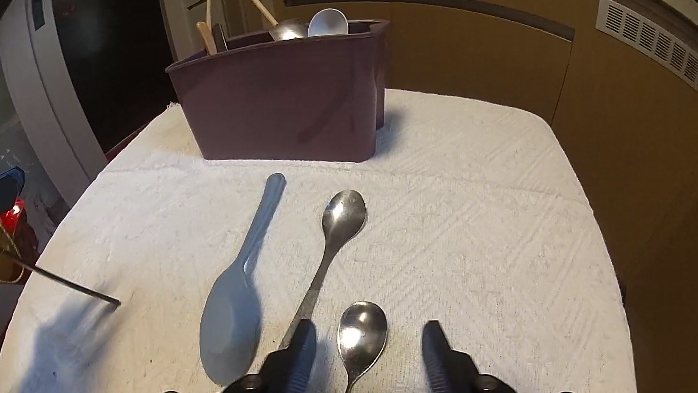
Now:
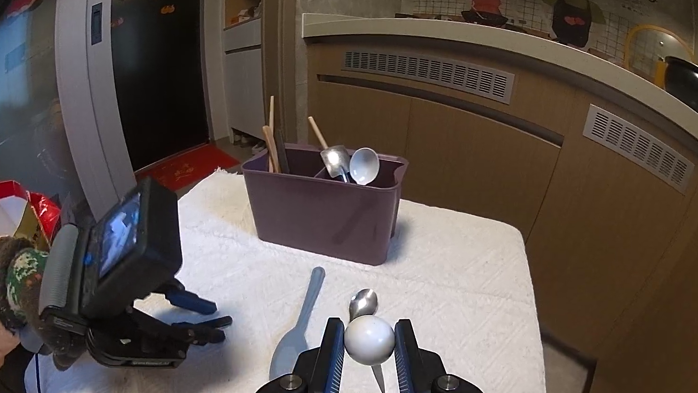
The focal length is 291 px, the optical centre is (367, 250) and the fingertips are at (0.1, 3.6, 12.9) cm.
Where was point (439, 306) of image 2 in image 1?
[463, 208]
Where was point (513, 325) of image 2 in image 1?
[573, 233]
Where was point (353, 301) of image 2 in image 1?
[327, 212]
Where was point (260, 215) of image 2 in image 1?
[199, 124]
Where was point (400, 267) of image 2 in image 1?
[396, 160]
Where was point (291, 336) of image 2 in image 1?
[229, 276]
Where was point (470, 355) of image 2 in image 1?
[524, 281]
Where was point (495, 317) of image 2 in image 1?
[547, 222]
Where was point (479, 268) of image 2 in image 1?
[508, 158]
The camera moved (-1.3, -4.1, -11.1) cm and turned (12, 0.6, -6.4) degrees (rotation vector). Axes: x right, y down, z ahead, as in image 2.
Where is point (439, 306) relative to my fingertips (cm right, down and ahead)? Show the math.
Same point in image 1: (463, 208)
Lens distortion: too large to triangulate
Estimated depth: about 30.4 cm
Right of the camera: about 7.7 cm
Down from the camera: about 6.1 cm
Offset = (right, down, depth) - fingertips = (7.7, 6.1, 30.4) - (0.1, 3.6, 12.9) = (7.6, 2.5, 17.5) cm
Would closing now pinch that exact spot? no
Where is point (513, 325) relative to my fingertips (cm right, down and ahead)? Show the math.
Same point in image 1: (573, 233)
Lens distortion: too large to triangulate
Estimated depth: about 28.4 cm
Right of the camera: about 16.0 cm
Down from the camera: about 8.3 cm
Offset = (right, down, depth) - fingertips = (16.0, 8.3, 28.4) - (0.1, 3.6, 12.9) = (15.9, 4.7, 15.5) cm
Would closing now pinch that exact spot? no
